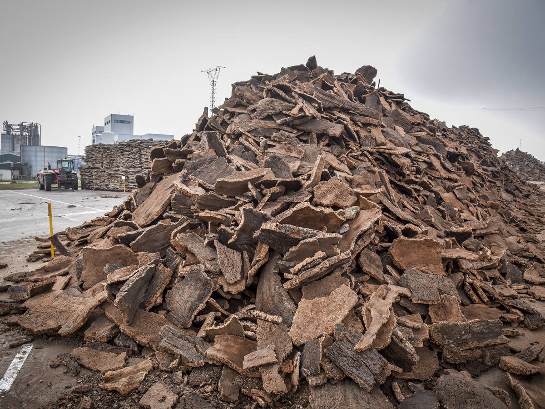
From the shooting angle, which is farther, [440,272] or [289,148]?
[289,148]

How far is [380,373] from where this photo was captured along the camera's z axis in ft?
9.35

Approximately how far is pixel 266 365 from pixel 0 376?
2.71m

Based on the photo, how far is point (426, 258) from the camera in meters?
4.50

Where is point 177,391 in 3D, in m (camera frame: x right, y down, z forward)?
(-0.88, 1.73, 2.90)

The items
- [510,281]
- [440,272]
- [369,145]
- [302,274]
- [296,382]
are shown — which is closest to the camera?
[296,382]

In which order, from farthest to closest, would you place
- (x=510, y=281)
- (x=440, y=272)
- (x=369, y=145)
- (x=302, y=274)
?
(x=369, y=145), (x=510, y=281), (x=440, y=272), (x=302, y=274)

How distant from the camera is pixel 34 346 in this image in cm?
371

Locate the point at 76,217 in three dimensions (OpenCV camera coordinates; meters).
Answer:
(-7.26, 0.48, 11.66)

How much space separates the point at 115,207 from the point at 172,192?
9.73 ft

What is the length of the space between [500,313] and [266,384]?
11.1 feet

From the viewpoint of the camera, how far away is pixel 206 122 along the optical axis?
8291 millimetres

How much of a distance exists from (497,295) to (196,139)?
6.68 meters

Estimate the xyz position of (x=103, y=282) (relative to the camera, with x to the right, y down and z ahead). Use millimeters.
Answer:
(-2461, 1132, 4559)

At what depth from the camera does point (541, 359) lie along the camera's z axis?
3.30 metres

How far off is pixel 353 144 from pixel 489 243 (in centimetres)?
358

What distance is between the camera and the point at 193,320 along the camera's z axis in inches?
146

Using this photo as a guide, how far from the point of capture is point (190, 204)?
5264 mm

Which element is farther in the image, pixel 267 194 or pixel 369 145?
pixel 369 145

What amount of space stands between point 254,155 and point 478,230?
5114 mm

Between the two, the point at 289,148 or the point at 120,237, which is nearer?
the point at 120,237

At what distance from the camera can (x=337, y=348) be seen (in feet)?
9.60

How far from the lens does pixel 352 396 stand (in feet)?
8.71
